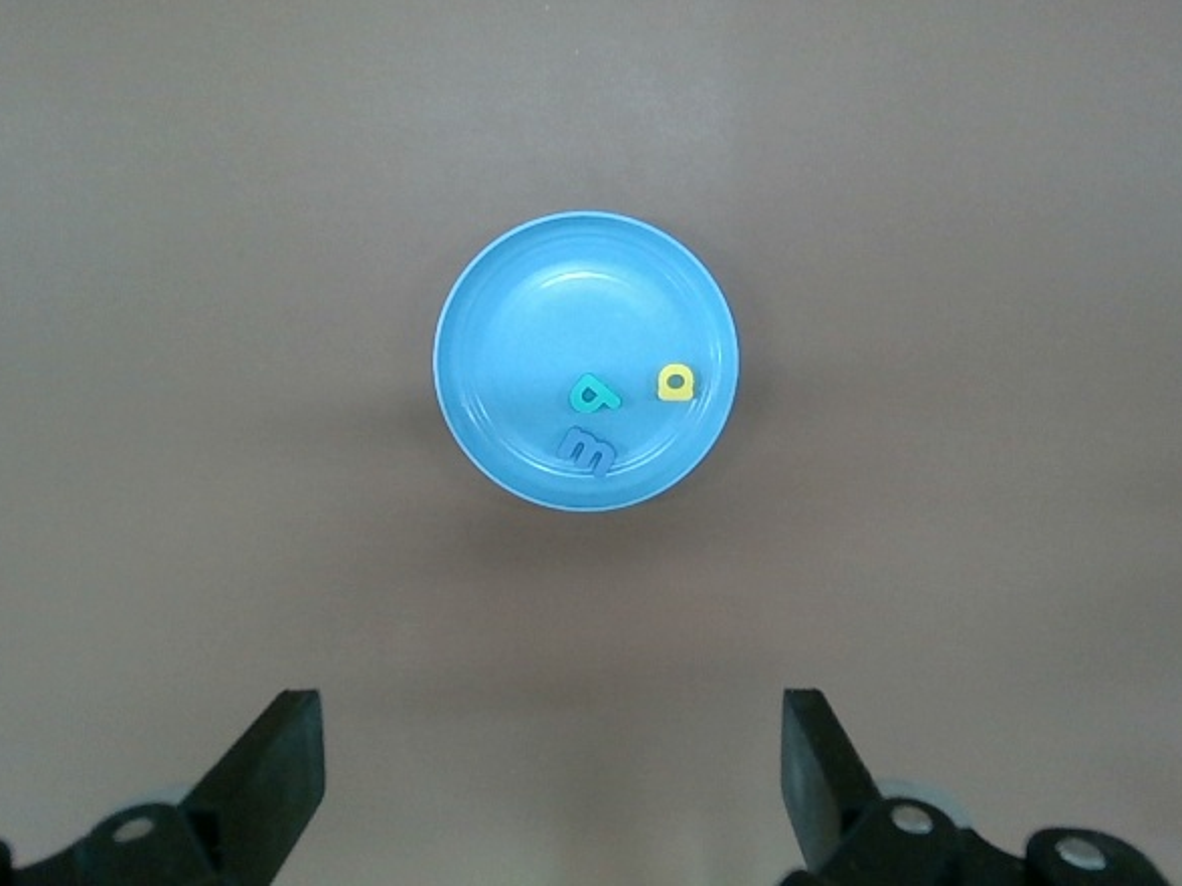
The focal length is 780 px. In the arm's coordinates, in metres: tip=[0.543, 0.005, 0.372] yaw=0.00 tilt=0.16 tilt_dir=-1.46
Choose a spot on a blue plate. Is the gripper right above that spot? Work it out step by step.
Blue plate: pixel (586, 363)
Spot straight below the gripper: (578, 366)
Gap right in the image: about 0.006 m
Gap up in the image: about 0.002 m
Image right, in the arm's axes = (cos(yaw), sin(yaw)) = (cos(0.00), sin(0.00)) = (1.000, 0.000)
Image up, in the arm's axes = (-sin(yaw), cos(yaw)) = (0.000, 1.000)
Move = gap right * image right + gap up * image up = 0.006 * (1.000, 0.000) + 0.002 * (0.000, 1.000) = (0.006, 0.002) m
New position = tip + move = (0.543, 0.005) + (0.006, 0.002) = (0.549, 0.007) m
Length of the move = sqrt(0.006^2 + 0.002^2) = 0.006 m
Lined up (within 0.02 m)? 0.006 < 0.02, so yes
